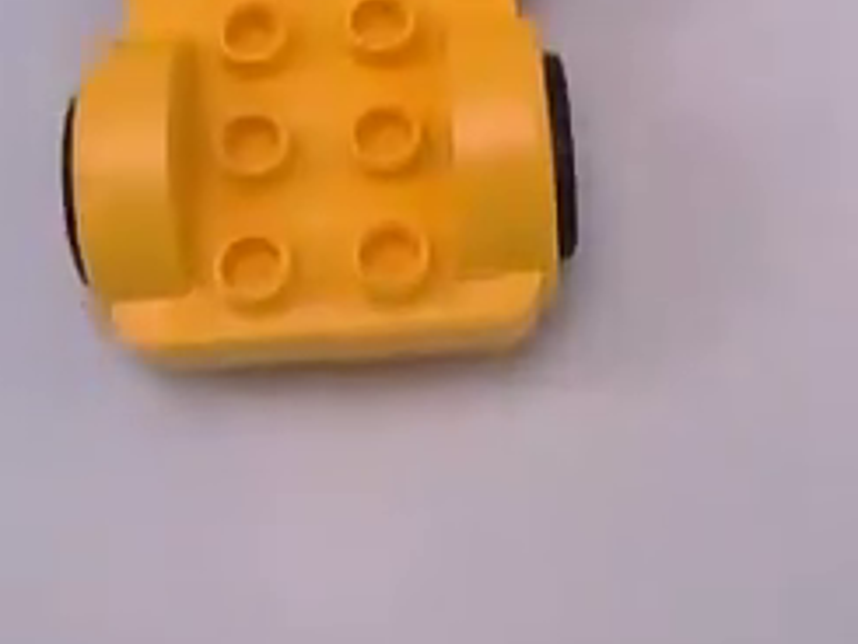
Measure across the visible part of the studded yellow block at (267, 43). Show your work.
Physical size ~ 5.2 cm
Edges: (105, 54), (532, 26)
Apparent size = sqrt((532 - 105)**2 + (54 - 26)**2) = 428 px
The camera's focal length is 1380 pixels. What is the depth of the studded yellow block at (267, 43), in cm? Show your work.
Distance from the camera = focal length * physical size / apparent size = 1380 * 5.2 / 428 = 16.8 cm
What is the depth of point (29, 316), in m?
0.18
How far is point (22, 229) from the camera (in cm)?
18.8
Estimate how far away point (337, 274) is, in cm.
16.2
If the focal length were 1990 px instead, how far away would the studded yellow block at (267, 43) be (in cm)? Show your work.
Distance from the camera = focal length * physical size / apparent size = 1990 * 5.2 / 428 = 24.2 cm
